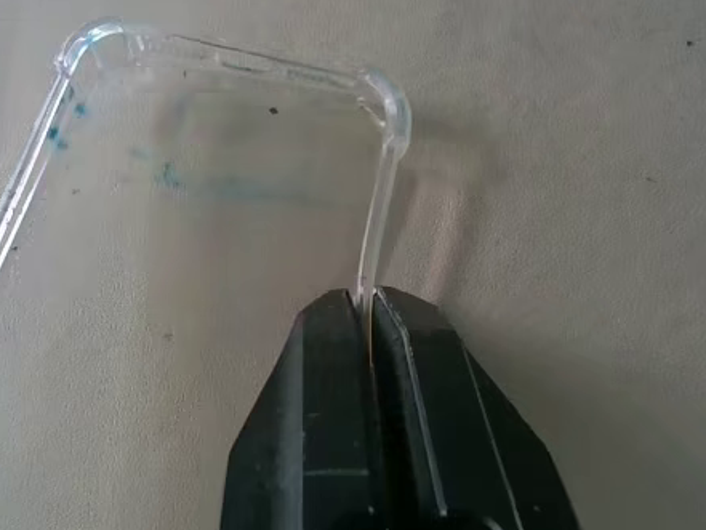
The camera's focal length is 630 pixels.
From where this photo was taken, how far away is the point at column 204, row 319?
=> 106 mm
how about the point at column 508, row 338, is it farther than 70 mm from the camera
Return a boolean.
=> true
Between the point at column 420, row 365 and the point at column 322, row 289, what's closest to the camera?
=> the point at column 420, row 365
